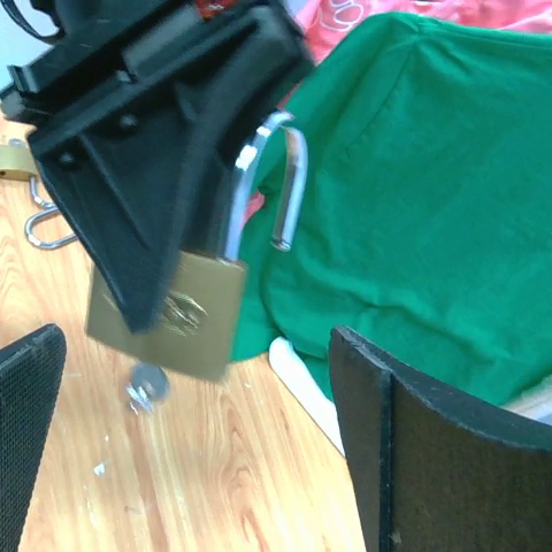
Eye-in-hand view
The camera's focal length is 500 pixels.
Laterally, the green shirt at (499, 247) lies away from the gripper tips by 0.261 meters right.
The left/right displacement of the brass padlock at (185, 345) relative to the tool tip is 0.006 meters left.
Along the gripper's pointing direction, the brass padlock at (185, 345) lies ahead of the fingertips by 0.018 meters.
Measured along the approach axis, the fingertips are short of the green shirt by 0.224 meters.
